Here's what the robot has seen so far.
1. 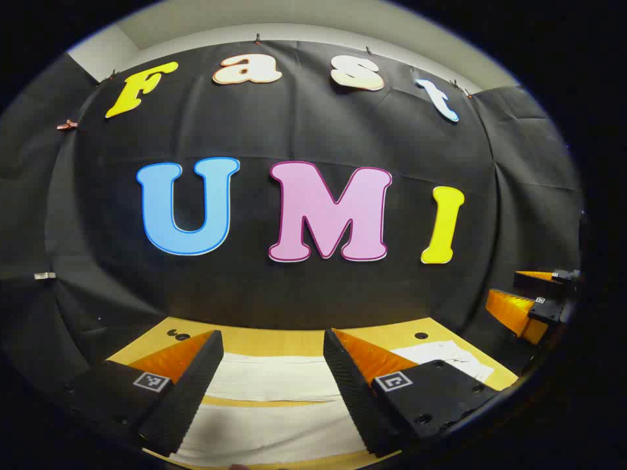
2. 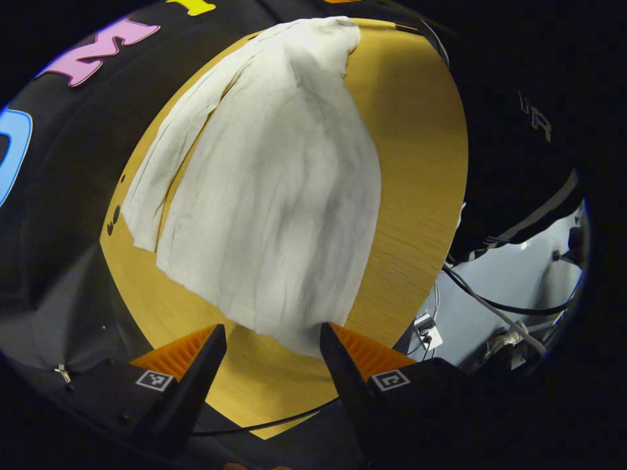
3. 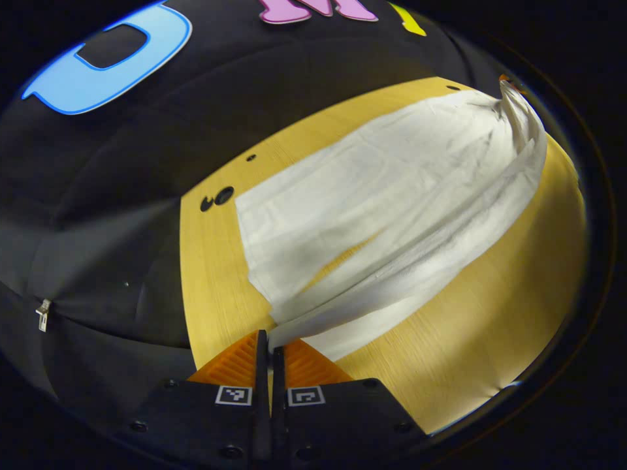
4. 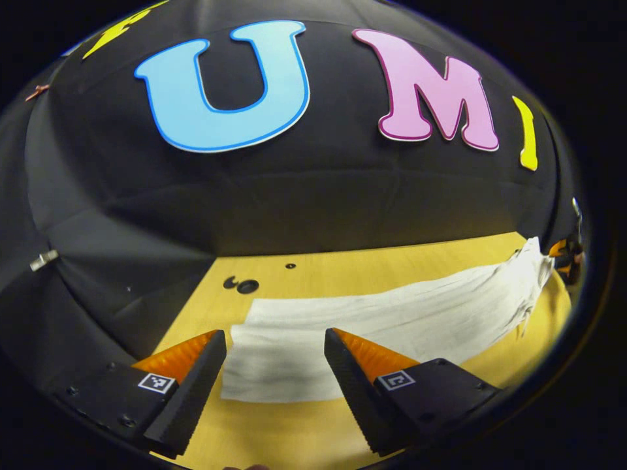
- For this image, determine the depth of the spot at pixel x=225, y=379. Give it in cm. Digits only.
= 22.1
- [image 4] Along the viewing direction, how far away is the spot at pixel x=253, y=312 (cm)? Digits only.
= 37.1
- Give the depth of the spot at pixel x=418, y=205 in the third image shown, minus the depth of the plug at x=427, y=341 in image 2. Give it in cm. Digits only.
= -59.2
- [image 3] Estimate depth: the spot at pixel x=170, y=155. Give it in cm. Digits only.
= 34.1
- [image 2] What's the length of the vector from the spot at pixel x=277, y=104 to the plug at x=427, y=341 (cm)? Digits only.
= 121.3
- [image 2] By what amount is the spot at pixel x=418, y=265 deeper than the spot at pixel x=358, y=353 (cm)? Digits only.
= 3.9
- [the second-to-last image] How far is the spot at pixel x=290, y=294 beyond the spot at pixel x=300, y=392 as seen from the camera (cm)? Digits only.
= 18.6
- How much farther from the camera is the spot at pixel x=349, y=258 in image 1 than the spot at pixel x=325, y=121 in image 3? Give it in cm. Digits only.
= 13.0
